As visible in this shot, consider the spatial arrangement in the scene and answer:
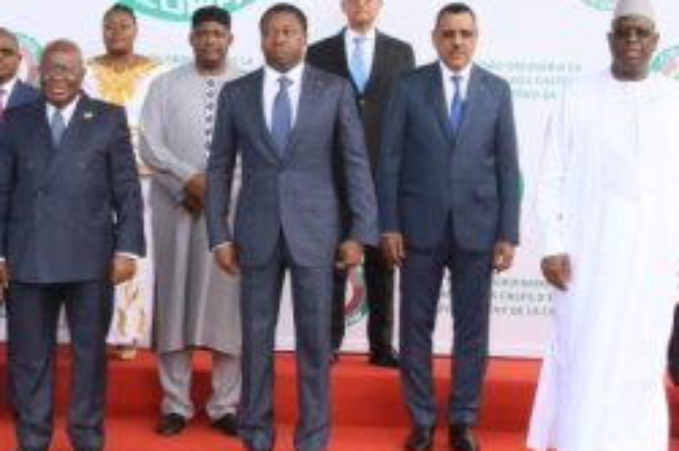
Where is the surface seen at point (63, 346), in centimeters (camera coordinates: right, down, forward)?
(-132, 58, 644)

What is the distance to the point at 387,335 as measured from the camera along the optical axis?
6.22 m

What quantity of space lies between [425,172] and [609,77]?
788mm

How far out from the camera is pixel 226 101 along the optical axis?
513 cm

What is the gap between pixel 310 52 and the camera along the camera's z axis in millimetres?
6077

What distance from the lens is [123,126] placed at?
16.8 ft

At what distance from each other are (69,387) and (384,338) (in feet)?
4.85

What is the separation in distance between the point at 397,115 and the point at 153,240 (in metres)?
1.17

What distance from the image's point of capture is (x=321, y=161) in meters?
5.09

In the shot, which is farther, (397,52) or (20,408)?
(397,52)

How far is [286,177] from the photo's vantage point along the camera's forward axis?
16.5 ft

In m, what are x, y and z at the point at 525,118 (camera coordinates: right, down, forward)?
(0.86, -0.50, 6.51)

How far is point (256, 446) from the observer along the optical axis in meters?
5.16

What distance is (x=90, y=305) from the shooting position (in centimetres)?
509

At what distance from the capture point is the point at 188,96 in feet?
18.6

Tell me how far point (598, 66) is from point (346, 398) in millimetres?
1952

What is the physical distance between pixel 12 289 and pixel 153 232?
84 cm

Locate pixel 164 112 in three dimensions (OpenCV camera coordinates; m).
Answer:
(-0.74, -0.48, 5.70)

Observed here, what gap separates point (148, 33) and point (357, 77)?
112cm
